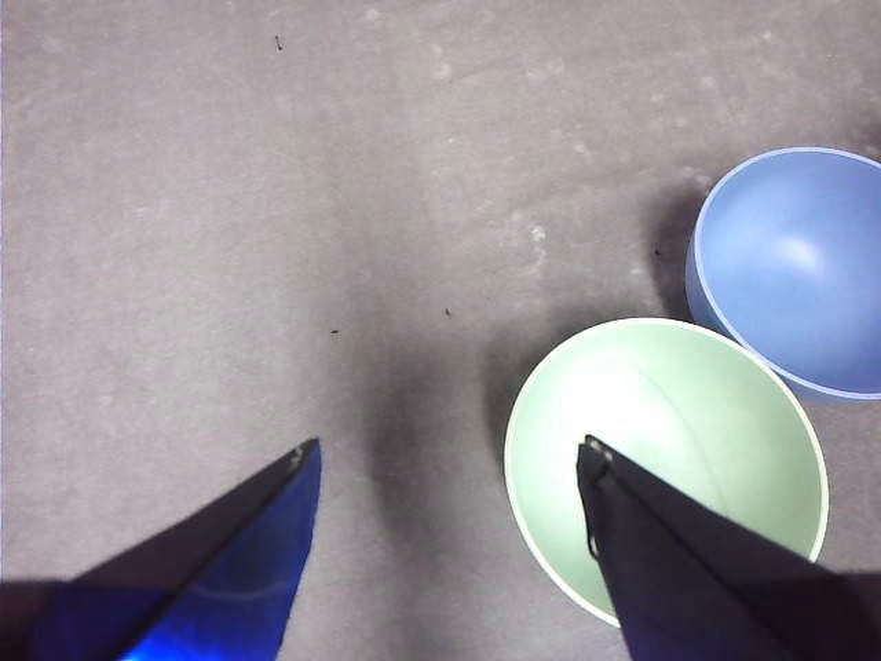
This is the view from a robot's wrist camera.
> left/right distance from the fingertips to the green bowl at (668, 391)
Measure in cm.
right 12.3
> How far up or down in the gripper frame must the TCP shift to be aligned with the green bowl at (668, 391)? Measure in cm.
down 8.4
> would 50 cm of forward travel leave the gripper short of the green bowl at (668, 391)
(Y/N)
N.
